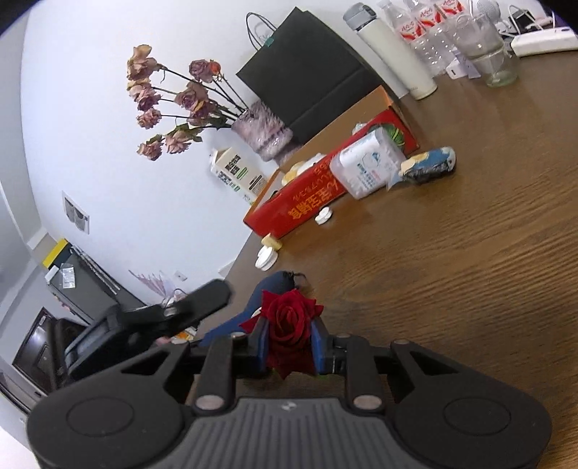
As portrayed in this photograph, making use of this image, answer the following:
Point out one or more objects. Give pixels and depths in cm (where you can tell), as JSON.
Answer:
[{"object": "red box", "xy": [325, 195], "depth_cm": 40.2}, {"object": "milk carton", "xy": [235, 173], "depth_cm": 66.9}, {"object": "blue snack wrapper", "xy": [430, 166], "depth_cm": 23.4}, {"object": "wooden table", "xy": [470, 260], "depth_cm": 15.8}, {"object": "tissue pack", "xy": [369, 166], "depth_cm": 29.9}, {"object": "glass jar", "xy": [488, 54]}]

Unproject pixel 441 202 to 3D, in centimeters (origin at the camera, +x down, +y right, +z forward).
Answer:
(-5.3, 14.0, 21.7)

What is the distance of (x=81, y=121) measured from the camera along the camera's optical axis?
894 millimetres

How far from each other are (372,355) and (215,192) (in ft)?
3.446

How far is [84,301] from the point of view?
2.085 metres

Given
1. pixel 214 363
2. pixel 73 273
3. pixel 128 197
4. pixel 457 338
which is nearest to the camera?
pixel 214 363

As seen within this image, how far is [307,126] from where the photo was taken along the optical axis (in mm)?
598

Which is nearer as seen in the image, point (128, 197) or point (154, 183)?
point (154, 183)

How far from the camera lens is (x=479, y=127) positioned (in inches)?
8.99

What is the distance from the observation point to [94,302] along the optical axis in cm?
216.2

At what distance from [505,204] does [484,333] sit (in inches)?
4.18

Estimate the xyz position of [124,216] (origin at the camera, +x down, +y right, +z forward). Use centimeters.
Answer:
(-26.6, -100.7, 138.9)

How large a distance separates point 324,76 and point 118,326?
598 mm

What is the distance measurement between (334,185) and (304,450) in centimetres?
37.9

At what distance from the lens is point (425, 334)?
153 mm

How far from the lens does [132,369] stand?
6.9 centimetres

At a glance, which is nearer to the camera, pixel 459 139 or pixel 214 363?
pixel 214 363

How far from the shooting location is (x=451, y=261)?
171 mm
